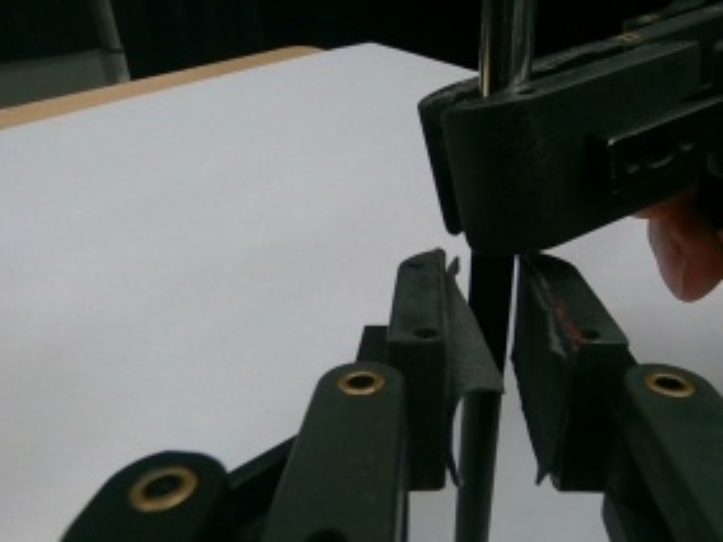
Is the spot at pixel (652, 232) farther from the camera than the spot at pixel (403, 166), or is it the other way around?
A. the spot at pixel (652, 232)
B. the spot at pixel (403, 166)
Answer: B
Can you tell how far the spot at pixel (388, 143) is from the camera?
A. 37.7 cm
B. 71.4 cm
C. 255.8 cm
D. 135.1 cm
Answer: A
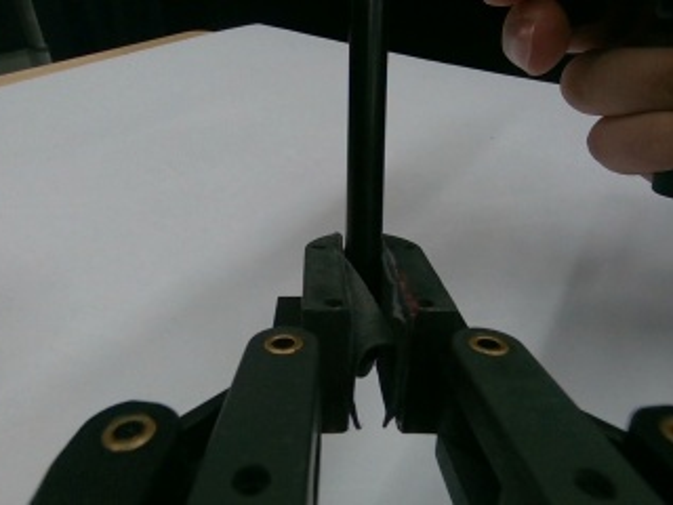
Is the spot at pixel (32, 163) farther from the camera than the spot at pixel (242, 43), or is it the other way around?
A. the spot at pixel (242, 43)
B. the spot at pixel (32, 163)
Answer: A
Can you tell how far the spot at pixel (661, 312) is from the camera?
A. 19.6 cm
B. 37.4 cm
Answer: A
